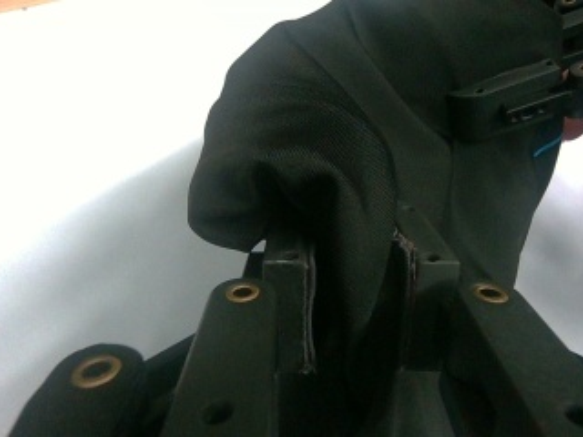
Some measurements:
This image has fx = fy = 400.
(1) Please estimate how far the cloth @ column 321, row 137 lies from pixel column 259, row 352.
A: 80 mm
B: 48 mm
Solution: B
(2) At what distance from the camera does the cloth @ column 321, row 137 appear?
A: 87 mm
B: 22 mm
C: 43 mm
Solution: A
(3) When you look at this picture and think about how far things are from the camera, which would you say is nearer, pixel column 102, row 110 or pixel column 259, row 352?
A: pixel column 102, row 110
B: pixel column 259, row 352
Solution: B
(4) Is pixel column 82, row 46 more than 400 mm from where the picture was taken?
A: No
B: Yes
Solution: A
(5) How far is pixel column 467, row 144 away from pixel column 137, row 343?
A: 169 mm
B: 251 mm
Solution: A
